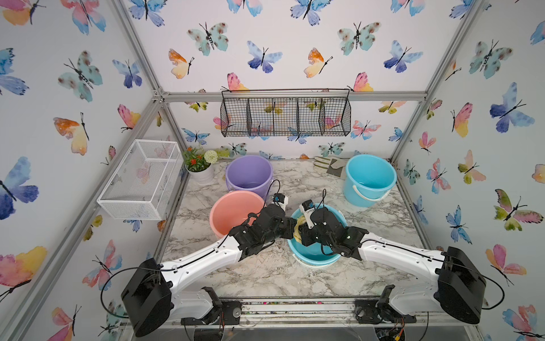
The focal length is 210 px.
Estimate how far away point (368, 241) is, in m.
0.549
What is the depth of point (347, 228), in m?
0.649
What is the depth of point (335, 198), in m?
1.072
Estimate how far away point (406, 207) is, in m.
1.057
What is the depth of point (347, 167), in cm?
95.5
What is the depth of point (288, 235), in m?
0.695
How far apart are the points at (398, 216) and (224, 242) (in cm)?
83.9
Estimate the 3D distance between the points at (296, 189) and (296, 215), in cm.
33.2
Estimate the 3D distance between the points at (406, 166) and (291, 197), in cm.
65.2
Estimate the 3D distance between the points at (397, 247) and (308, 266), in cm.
32.3
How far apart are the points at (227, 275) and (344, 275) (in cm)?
45.9
